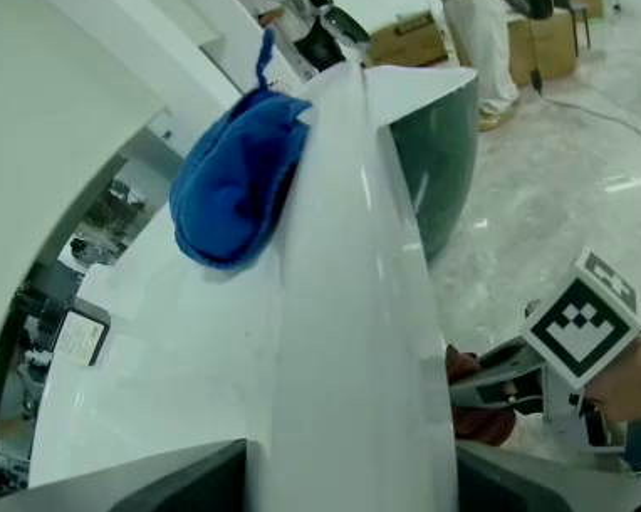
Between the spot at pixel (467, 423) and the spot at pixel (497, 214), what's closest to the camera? The spot at pixel (467, 423)
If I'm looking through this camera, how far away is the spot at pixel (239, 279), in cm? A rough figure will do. Approximately 12 cm
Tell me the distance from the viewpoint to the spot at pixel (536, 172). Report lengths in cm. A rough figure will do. Approximately 90 cm
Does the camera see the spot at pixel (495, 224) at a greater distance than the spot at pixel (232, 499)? Yes
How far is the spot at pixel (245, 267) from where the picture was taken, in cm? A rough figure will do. Approximately 12 cm
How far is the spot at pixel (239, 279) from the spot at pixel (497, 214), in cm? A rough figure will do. Approximately 105 cm
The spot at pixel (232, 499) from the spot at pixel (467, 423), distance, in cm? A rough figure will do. Approximately 25 cm
